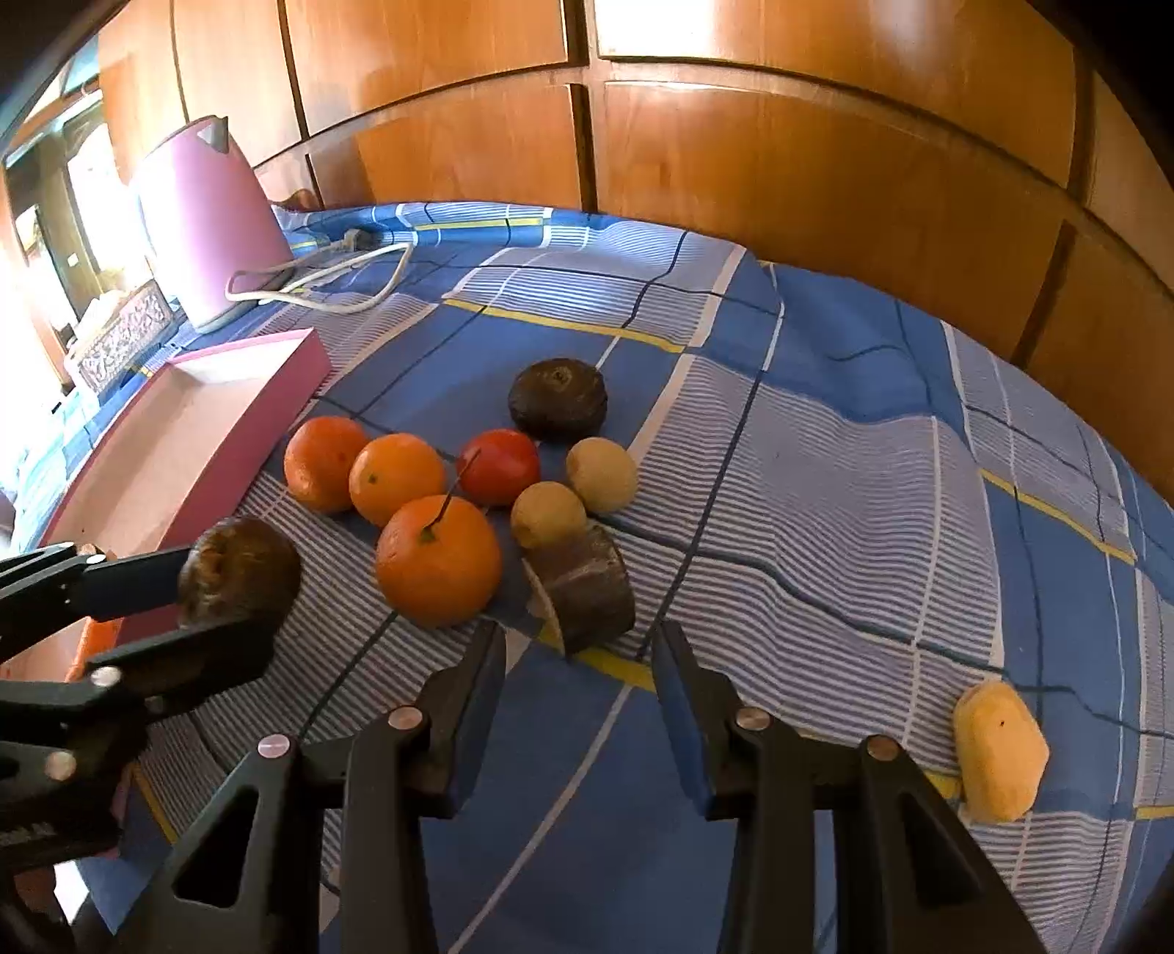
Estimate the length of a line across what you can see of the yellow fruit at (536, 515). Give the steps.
Physical span ≈ 2.4 cm
Opposite edges: (511, 524), (580, 500)
Apparent span = √((580 - 511)² + (524 - 500)²) = 73 px
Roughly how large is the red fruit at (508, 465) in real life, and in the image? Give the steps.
Physical span ≈ 2.9 cm
Opposite edges: (461, 477), (539, 458)
Apparent span = √((539 - 461)² + (477 - 458)²) = 80 px
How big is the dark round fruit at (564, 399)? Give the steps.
Physical span ≈ 4.1 cm
Opposite edges: (508, 399), (607, 399)
Apparent span = 607 - 508 = 99 px
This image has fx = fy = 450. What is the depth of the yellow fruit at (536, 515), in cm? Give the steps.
Depth = focal length · physical span / apparent span = 450 · 2.4 / 73 = 14.8 cm
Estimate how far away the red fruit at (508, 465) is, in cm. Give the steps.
Depth = focal length · physical span / apparent span = 450 · 2.9 / 80 = 16.3 cm
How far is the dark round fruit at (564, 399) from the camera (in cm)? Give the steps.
Depth = focal length · physical span / apparent span = 450 · 4.1 / 99 = 18.6 cm
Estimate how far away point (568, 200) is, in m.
0.327
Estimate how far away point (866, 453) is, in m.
0.169
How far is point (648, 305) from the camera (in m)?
0.238
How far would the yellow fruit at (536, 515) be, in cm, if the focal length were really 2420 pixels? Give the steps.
Depth = focal length · physical span / apparent span = 2420 · 2.4 / 73 = 79.6 cm
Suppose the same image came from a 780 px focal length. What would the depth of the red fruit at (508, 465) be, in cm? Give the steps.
Depth = focal length · physical span / apparent span = 780 · 2.9 / 80 = 28.3 cm
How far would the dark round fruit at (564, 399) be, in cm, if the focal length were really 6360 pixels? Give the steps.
Depth = focal length · physical span / apparent span = 6360 · 4.1 / 99 = 263.4 cm
